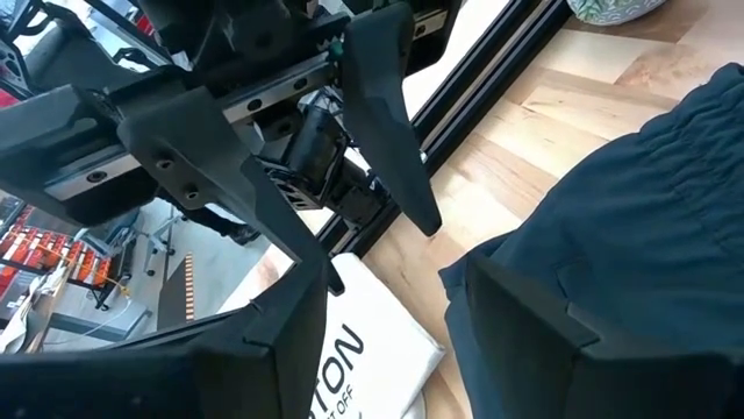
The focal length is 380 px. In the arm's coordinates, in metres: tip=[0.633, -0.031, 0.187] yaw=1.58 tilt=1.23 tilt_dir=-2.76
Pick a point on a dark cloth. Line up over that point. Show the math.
Dark cloth: pixel (629, 239)
Where the gripper would land: (628, 396)
Error right in the picture ≈ 0.042 m
Error up in the picture ≈ 0.051 m
Picture right, in the arm's axes = (cos(yaw), sin(yaw)) = (cos(1.58), sin(1.58)) = (-0.009, 1.000)
Picture up, in the arm's axes = (-sin(yaw), cos(yaw)) = (-1.000, -0.009)
Move = error right × picture right + error up × picture up = 0.042 × (-0.009, 1.000) + 0.051 × (-1.000, -0.009) = (-0.051, 0.042) m
Goal = tip + move = (0.633, -0.031) + (-0.051, 0.042) = (0.582, 0.011) m
Length of the move = √((-0.051)² + 0.042²) = 0.066 m
Lined up before the move (within 0.02 m)? 0.066 ≥ 0.02, so no
